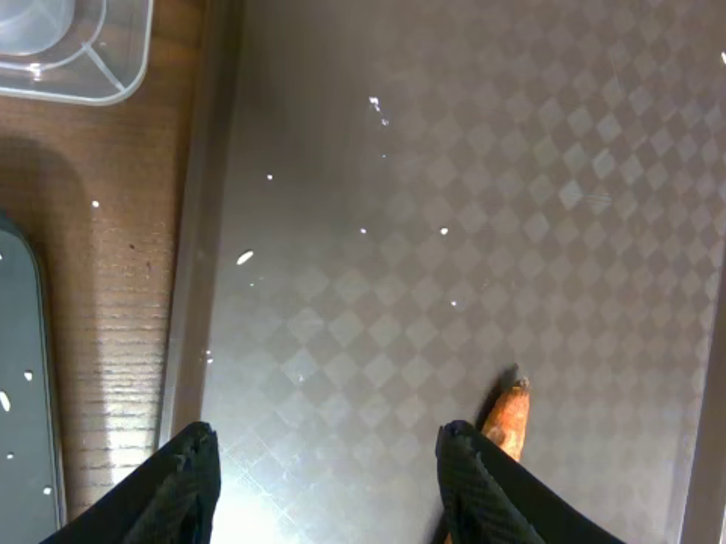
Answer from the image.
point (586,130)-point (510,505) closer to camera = Point (510,505).
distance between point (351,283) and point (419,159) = 62 millimeters.
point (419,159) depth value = 216 millimeters.
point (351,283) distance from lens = 208 millimeters.
